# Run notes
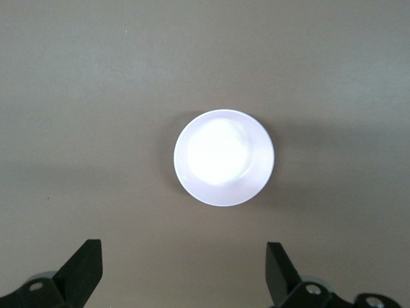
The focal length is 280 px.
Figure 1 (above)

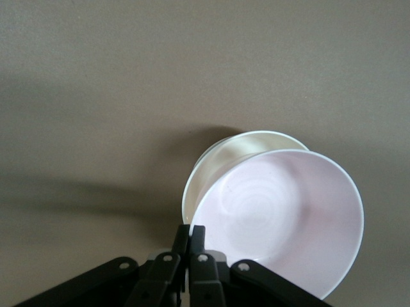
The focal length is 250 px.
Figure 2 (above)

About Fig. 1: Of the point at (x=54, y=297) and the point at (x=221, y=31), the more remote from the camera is the point at (x=221, y=31).
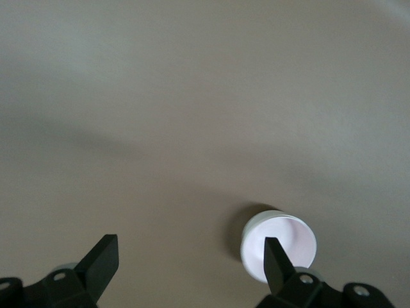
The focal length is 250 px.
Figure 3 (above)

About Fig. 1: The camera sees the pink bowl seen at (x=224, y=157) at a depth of 14.9 inches.
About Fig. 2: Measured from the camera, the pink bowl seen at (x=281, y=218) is 8.2 inches away.
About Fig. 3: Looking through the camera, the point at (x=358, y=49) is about 15.2 inches away.
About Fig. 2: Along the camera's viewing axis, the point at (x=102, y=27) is 7.3 inches out.
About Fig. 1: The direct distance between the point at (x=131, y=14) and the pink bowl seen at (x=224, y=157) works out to 8.6 inches.
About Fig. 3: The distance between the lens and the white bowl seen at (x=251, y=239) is 15.7 inches.
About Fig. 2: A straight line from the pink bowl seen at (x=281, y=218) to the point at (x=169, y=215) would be 4.0 inches long.
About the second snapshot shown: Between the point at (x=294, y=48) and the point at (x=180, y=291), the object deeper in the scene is the point at (x=294, y=48).
